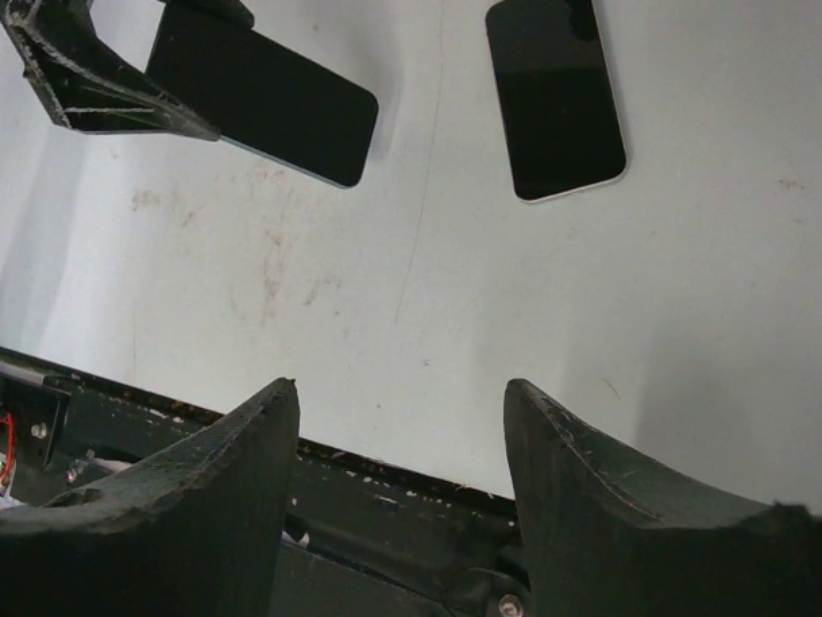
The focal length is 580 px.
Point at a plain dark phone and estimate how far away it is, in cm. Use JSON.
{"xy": [554, 84], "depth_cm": 37.3}
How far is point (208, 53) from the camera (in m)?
0.340
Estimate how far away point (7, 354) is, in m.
0.579
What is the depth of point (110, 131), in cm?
32.5
